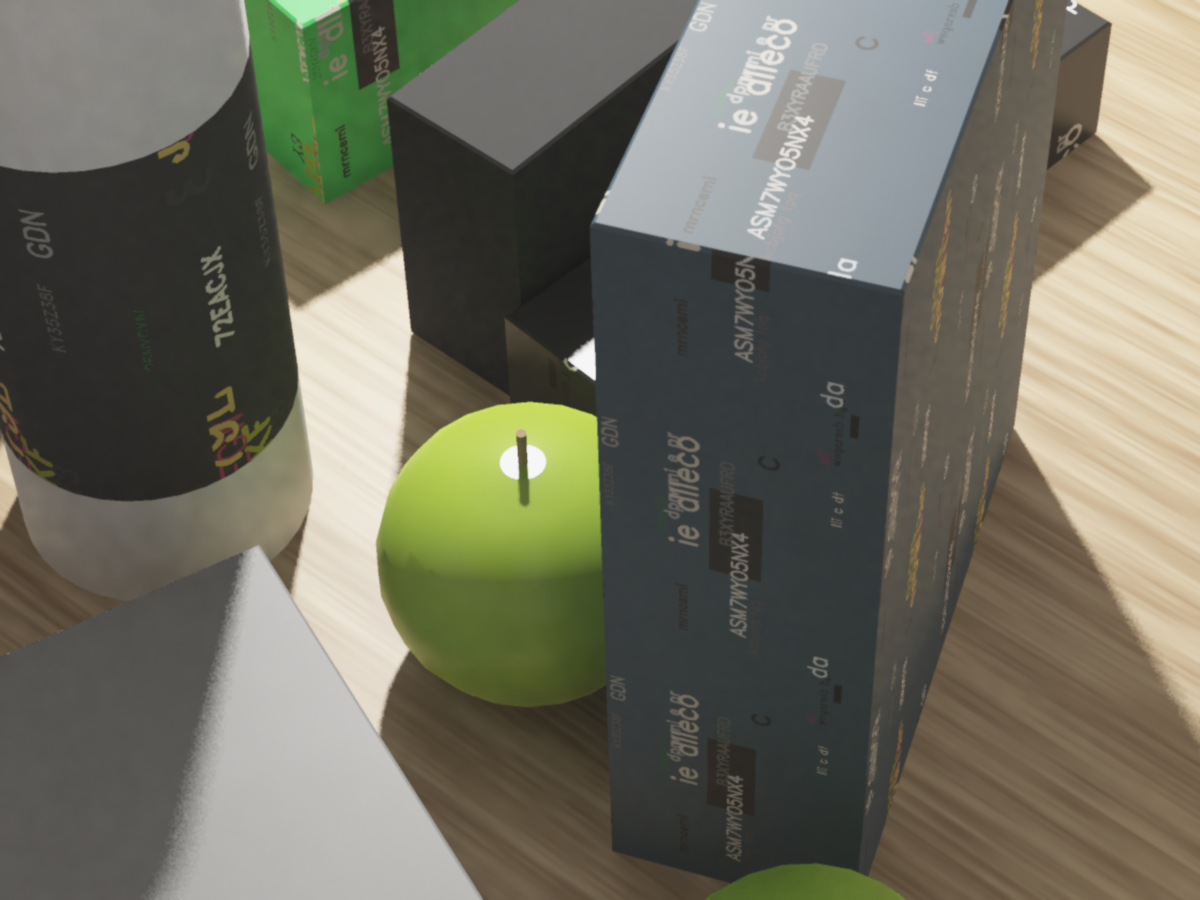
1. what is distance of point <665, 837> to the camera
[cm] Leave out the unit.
68.4
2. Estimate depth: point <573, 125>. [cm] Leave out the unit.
73.5
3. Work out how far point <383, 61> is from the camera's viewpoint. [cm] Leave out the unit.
82.1
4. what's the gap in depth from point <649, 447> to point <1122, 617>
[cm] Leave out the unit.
15.7
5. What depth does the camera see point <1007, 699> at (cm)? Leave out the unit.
72.3
